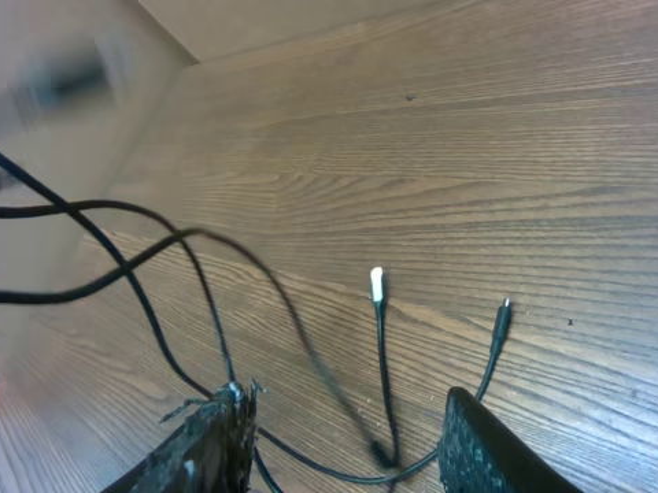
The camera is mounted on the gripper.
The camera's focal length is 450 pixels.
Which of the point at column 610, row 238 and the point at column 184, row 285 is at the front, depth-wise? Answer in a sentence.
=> Of the point at column 610, row 238 and the point at column 184, row 285, the one in front from the camera's view is the point at column 610, row 238.
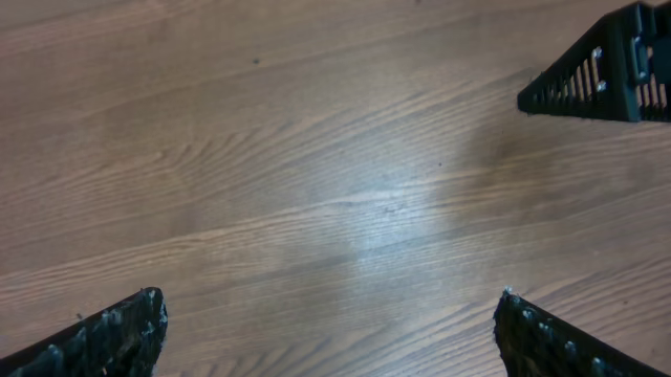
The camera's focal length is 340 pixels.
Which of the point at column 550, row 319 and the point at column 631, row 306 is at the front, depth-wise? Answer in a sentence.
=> Of the point at column 550, row 319 and the point at column 631, row 306, the one in front from the camera's view is the point at column 550, row 319.
